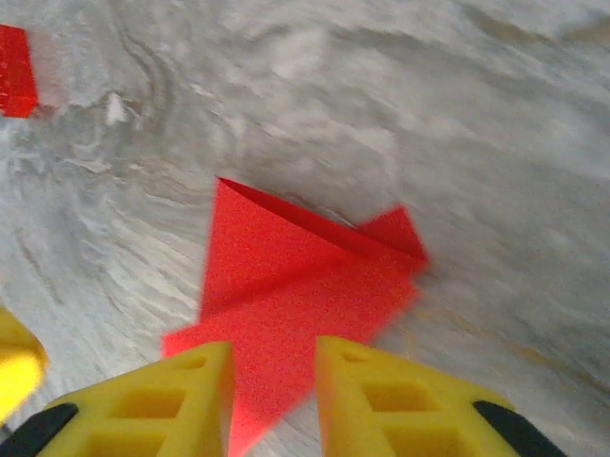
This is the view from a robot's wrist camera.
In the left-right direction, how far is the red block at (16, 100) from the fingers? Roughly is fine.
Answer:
left 0.19 meters
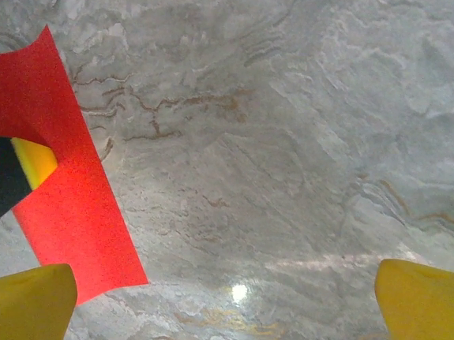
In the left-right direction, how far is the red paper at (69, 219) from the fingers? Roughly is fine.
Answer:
left 0.12 meters
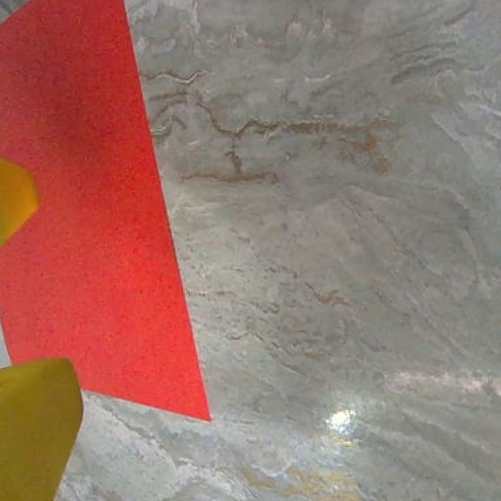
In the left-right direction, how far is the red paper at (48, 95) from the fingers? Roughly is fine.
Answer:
left 0.13 meters
